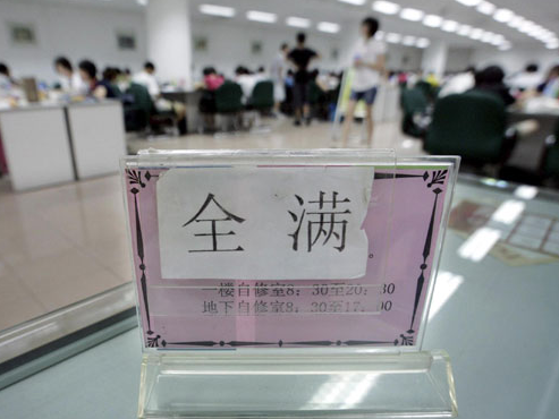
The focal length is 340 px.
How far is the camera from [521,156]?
393 centimetres

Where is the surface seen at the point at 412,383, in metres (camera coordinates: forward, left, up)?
(0.57, -0.22, -0.29)

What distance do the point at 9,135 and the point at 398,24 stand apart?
14975 millimetres

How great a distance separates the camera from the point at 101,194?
2713mm

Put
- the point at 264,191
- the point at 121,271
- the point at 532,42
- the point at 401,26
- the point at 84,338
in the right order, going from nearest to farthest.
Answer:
the point at 264,191
the point at 84,338
the point at 121,271
the point at 401,26
the point at 532,42

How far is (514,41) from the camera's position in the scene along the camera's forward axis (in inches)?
806

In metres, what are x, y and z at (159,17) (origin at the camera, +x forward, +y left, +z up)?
(6.88, 2.48, 3.94)

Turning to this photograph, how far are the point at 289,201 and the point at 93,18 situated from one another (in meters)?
13.7

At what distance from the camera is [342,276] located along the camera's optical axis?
1.49 ft

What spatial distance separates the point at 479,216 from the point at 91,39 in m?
13.3

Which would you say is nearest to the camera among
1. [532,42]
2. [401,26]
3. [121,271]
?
[121,271]

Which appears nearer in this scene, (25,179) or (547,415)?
(547,415)

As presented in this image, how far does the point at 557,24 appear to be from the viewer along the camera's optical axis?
13636mm

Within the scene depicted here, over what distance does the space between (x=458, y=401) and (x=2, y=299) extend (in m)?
1.55

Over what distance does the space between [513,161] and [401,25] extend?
13.1m

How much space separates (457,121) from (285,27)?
14695 millimetres

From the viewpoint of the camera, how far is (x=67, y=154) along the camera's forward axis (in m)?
3.00

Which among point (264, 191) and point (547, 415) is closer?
point (264, 191)

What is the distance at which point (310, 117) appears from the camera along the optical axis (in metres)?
7.30

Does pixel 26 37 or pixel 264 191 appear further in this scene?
pixel 26 37

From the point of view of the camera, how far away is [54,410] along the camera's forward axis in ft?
1.64

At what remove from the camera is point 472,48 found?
24.1 meters

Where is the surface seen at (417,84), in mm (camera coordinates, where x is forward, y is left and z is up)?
(7730, -3063, 2786)
